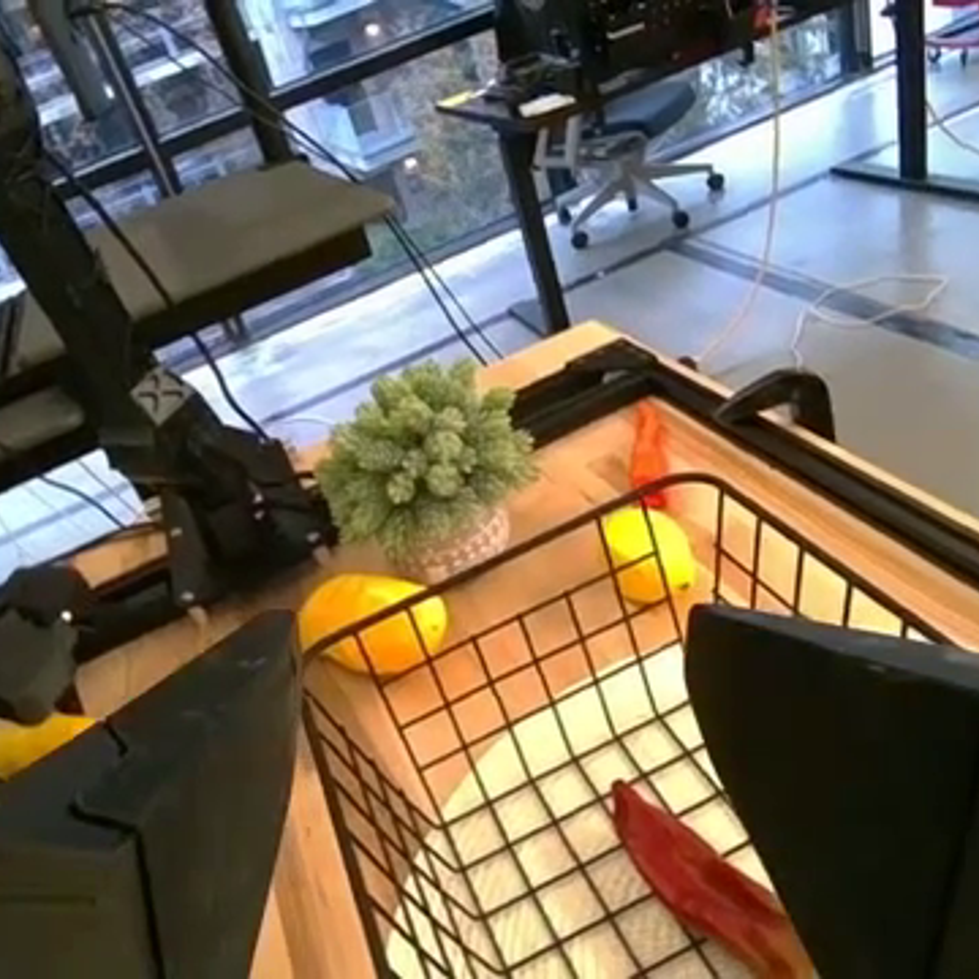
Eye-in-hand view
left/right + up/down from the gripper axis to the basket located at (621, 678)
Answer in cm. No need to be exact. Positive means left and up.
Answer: (-10, -22)
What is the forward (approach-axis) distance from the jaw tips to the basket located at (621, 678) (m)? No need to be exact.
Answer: 0.33
